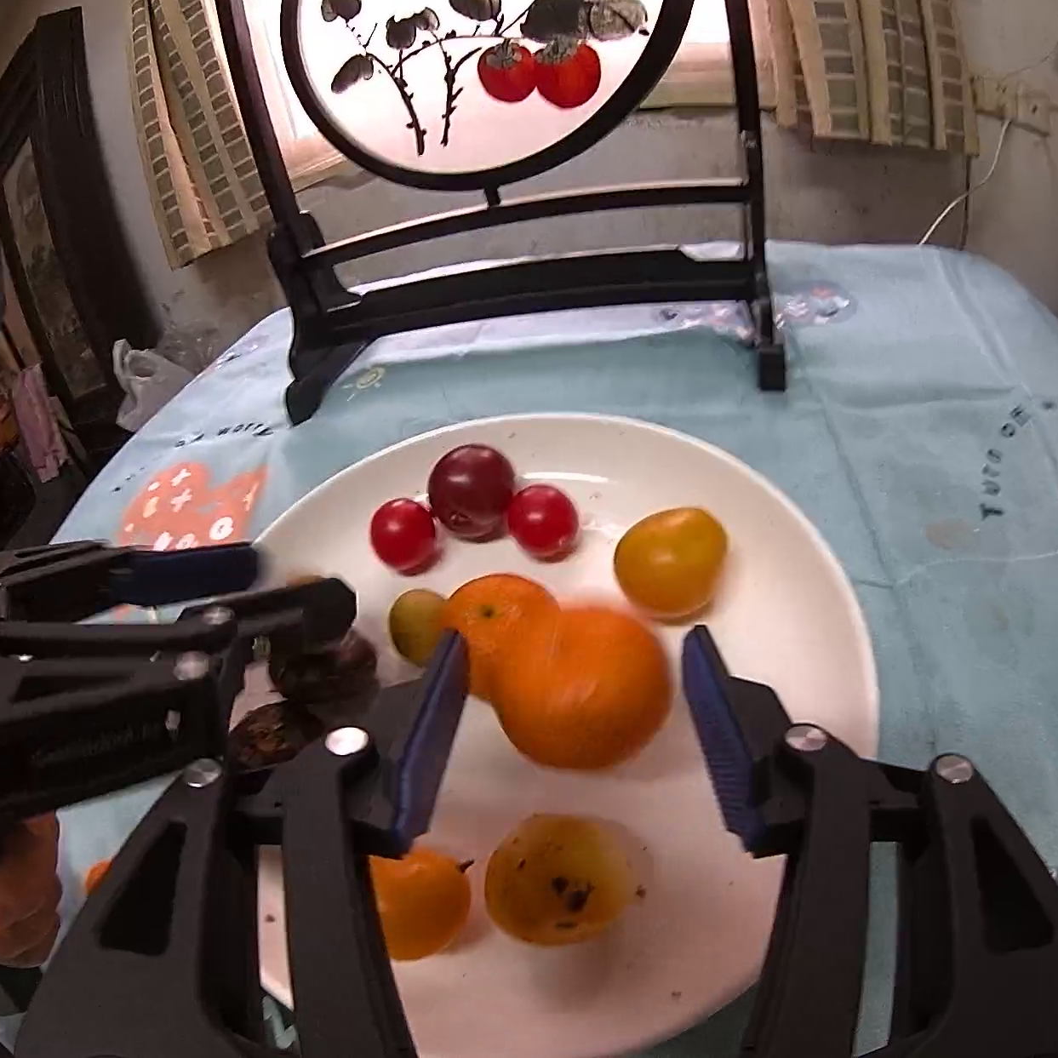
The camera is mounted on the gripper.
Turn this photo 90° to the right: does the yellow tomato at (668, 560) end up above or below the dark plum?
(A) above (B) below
B
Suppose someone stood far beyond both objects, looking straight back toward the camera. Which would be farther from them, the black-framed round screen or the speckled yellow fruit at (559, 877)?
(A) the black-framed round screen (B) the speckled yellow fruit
B
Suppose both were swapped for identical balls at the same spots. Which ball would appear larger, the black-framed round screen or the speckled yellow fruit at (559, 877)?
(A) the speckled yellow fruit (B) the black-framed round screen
A
